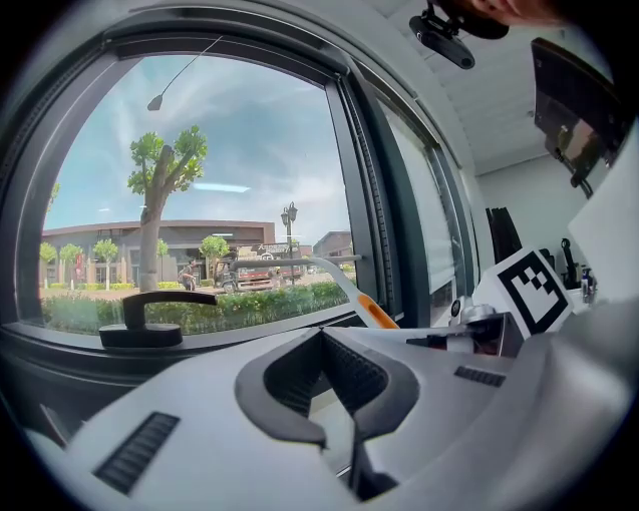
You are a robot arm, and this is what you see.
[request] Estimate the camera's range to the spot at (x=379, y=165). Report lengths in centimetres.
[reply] Looks like 29.9 cm.
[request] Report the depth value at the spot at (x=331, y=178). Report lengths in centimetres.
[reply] Approximately 34.5 cm.
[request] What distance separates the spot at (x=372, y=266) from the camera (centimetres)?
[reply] Its depth is about 29.6 cm.
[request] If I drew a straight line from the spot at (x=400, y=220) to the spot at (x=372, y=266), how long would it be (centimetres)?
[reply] Around 10.9 cm, point to point.
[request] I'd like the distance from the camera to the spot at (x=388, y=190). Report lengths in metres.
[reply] It's 0.292 m away.
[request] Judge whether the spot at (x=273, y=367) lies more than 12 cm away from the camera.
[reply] No
